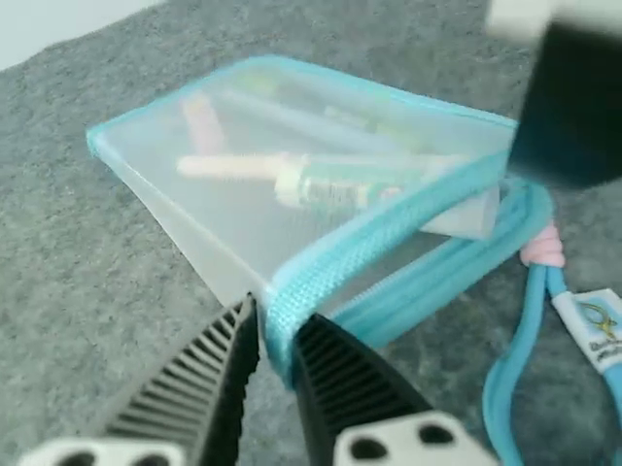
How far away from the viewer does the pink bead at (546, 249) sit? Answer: Approximately 0.172 m
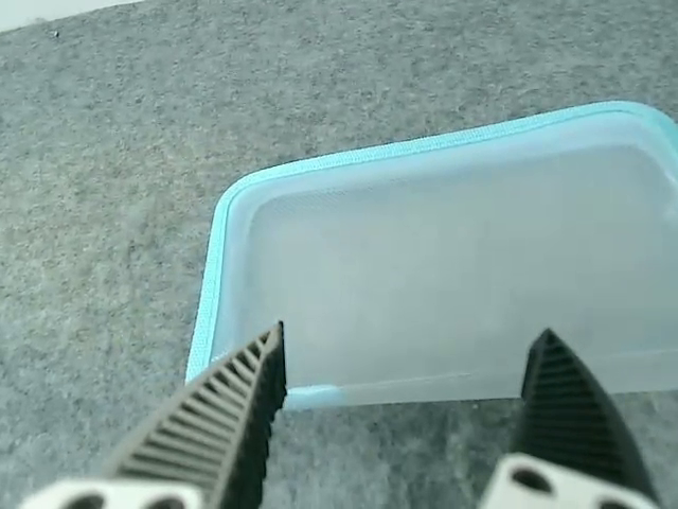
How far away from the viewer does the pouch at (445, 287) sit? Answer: Approximately 0.210 m
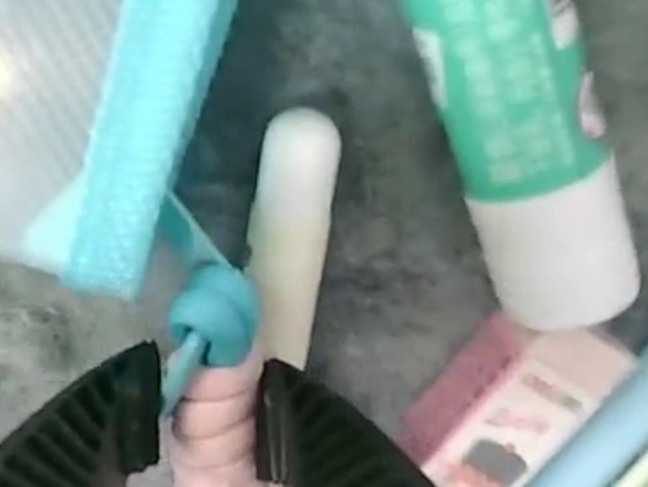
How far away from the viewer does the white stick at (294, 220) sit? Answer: Approximately 0.116 m
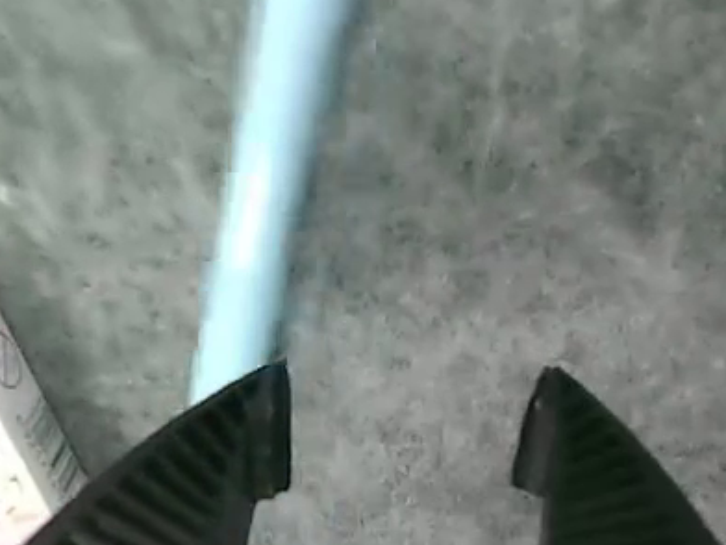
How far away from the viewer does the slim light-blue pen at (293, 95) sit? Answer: Approximately 0.129 m
